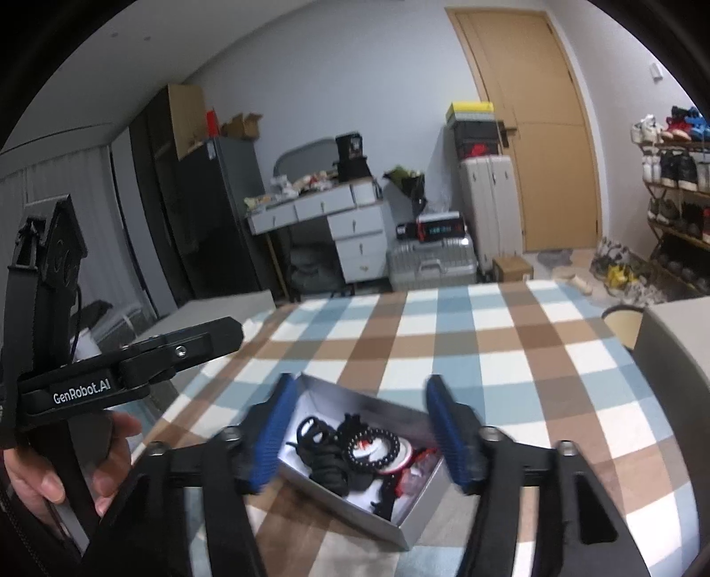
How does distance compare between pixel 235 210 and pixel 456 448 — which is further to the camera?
pixel 235 210

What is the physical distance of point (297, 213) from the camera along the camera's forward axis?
65.92 inches

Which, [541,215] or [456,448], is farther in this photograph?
[541,215]

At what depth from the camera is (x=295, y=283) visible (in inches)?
78.64

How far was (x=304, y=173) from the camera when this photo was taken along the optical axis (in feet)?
6.329

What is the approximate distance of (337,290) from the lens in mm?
1908

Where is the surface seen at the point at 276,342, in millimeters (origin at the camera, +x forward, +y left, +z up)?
(514, 166, -67)

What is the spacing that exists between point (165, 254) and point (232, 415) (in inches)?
105.68

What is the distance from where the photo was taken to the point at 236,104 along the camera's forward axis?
1.783m

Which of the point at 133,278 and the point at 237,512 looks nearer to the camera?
the point at 237,512

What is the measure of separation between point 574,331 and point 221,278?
2.336 metres

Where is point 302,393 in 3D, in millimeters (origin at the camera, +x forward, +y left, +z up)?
(292, 67, -95)

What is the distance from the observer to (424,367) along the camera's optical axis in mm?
354

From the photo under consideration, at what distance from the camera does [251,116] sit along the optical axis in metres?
1.744

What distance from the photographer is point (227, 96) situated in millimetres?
1755

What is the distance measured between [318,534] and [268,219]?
188.5 centimetres

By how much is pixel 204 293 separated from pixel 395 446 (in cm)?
252.4
